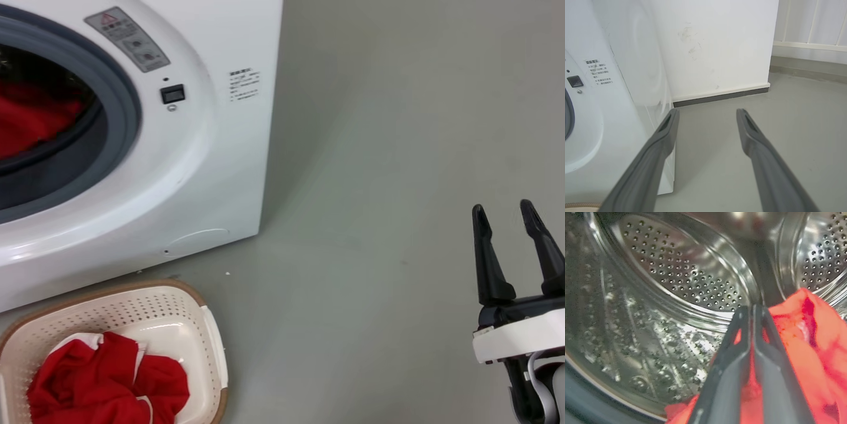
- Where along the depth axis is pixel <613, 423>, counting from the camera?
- 21.7 cm
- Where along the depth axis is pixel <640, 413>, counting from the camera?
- 23.8 cm
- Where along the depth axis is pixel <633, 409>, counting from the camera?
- 23.6 cm
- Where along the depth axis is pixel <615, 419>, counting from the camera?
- 22.0 cm
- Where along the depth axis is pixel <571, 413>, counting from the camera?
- 19.3 cm
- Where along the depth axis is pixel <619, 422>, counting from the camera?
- 22.2 cm
